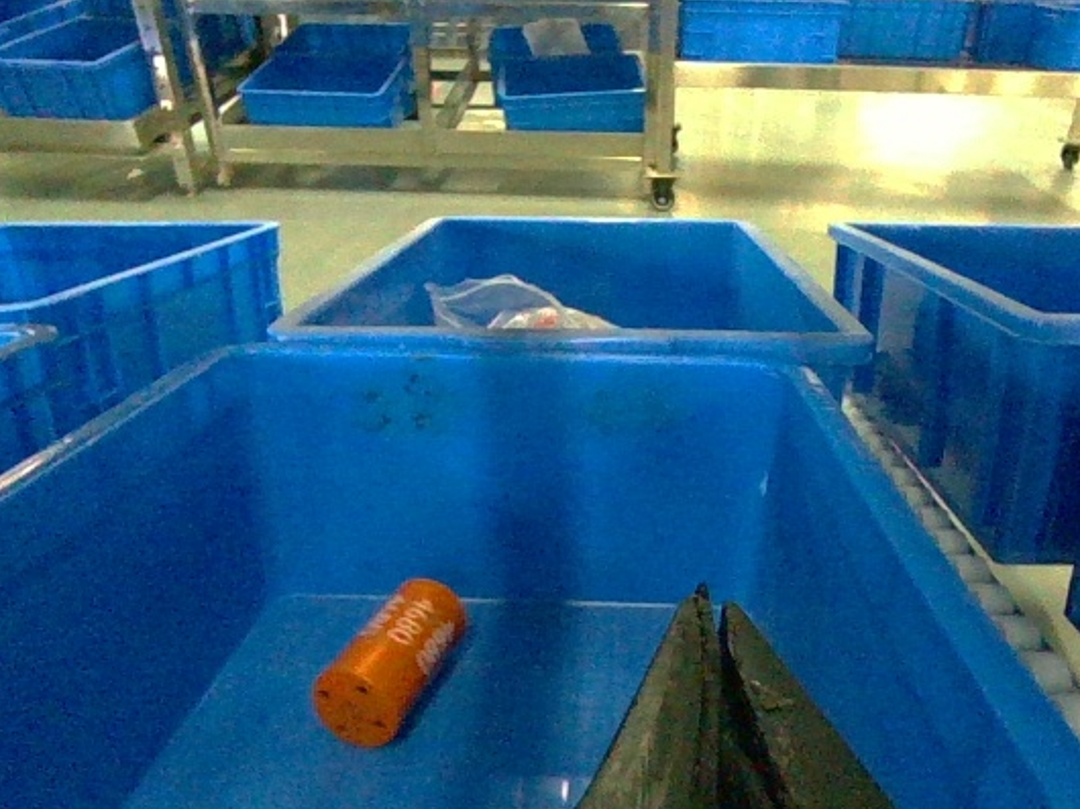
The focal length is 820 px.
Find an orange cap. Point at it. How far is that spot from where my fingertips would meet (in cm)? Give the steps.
Where the fingertips would meet: at (682, 623), depth: about 10.1 cm
Orange cap: at (390, 661), depth: about 39.6 cm
Ahead = object depth - fingertip depth = 39.6 - 10.1 = 29.5 cm
Right of the fingertips: about -11.5 cm
Down from the fingertips: about 8.5 cm
Total distance = sqrt(ahead^2 + right^2 + down^2) = sqrt(29.5^2 + (-11.5)^2 + 8.5^2) = 32.8 cm
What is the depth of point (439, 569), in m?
0.491
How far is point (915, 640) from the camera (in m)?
0.243
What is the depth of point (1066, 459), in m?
0.505
